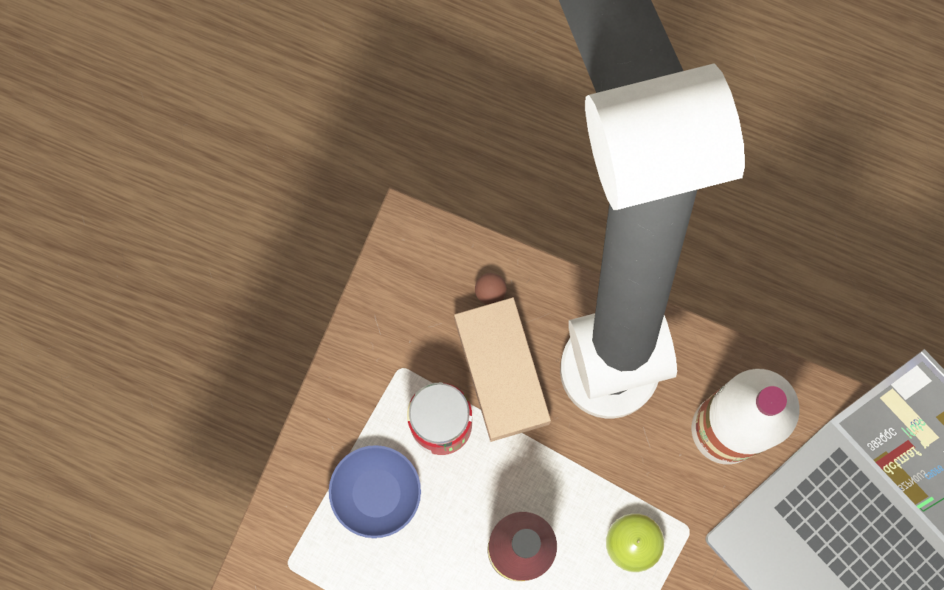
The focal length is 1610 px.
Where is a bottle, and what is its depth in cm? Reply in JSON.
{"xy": [522, 546], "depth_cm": 167.5}
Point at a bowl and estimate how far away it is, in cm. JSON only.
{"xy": [375, 492], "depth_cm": 198.0}
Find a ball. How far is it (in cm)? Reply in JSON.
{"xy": [490, 288], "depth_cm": 199.1}
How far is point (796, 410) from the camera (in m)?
1.759
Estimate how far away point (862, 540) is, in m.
1.962
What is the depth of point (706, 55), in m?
2.905
